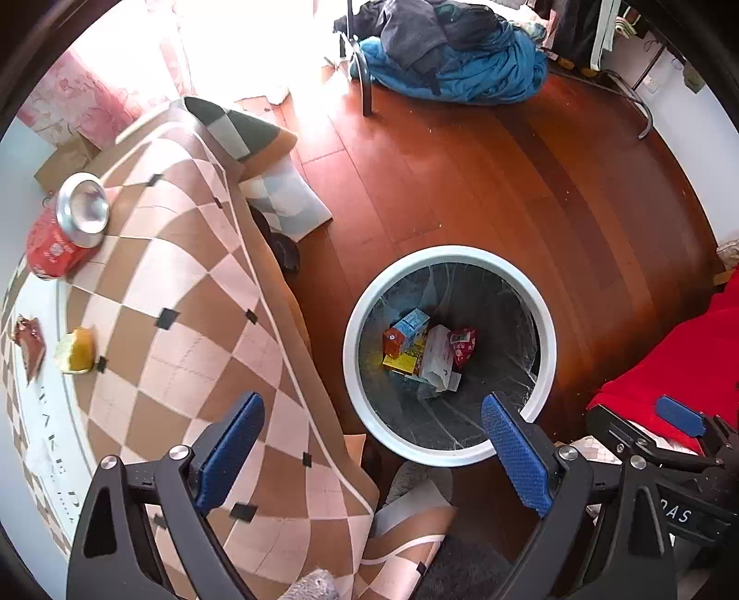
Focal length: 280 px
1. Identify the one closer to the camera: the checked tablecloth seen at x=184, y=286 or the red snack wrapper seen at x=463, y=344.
the checked tablecloth
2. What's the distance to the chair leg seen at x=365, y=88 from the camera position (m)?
about 0.570 m
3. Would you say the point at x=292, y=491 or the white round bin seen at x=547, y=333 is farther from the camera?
the white round bin seen at x=547, y=333
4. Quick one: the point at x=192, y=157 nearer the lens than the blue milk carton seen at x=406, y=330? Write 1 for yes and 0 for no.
1
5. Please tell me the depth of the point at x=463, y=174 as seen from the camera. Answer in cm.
about 62.1 cm
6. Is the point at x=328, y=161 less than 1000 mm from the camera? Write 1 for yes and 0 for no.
1
